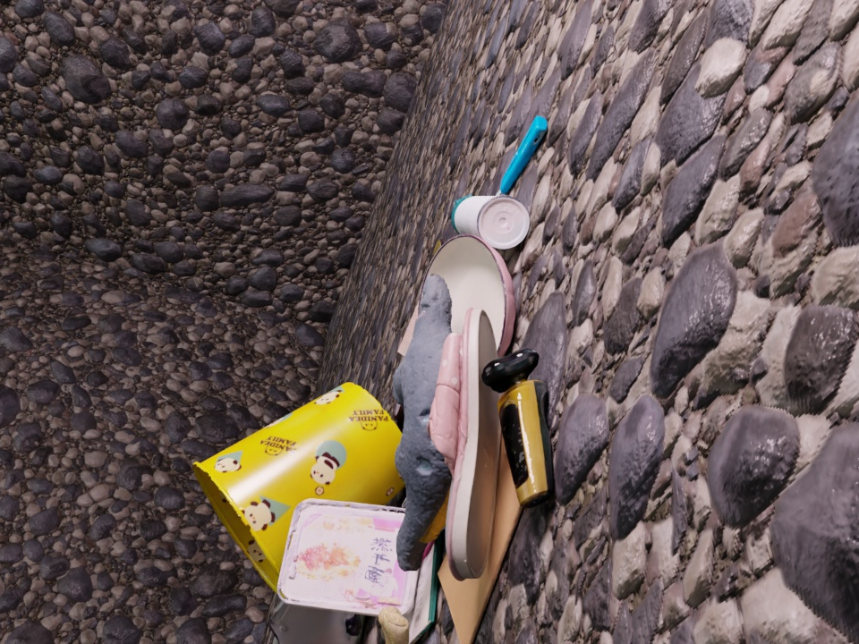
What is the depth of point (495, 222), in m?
1.08
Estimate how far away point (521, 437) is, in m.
0.72
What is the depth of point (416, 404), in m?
0.90
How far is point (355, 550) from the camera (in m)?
1.02
